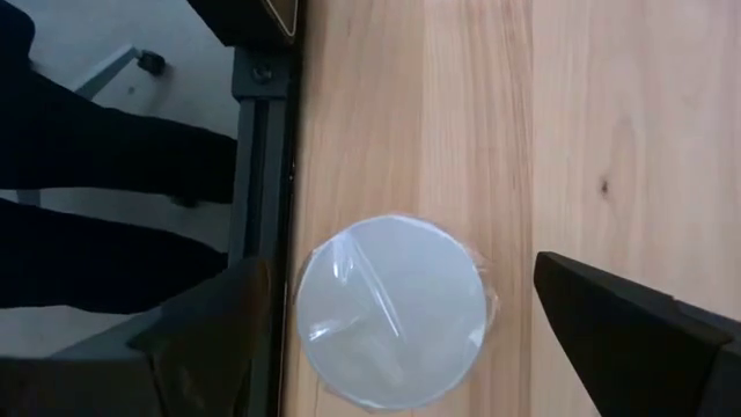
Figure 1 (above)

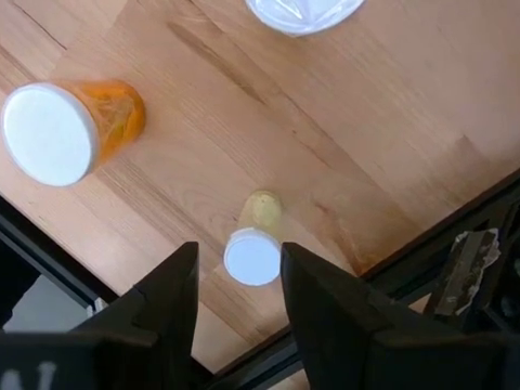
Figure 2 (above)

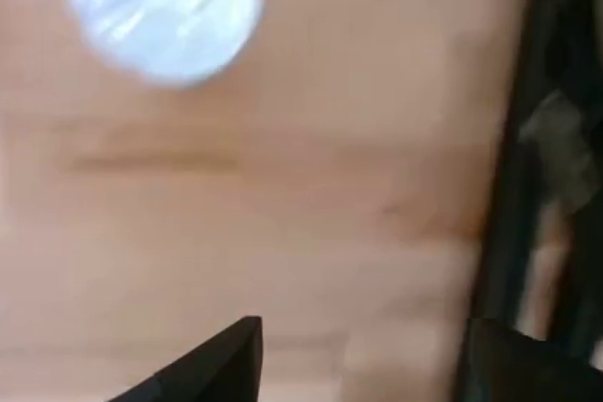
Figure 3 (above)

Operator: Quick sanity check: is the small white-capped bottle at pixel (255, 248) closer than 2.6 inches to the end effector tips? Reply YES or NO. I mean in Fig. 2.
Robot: YES.
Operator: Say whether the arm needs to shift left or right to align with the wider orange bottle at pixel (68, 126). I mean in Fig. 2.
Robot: Left.
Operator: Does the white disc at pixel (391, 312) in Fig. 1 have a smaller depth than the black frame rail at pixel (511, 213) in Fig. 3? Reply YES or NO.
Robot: YES.
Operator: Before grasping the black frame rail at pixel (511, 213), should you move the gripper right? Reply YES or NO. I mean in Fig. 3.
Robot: YES.
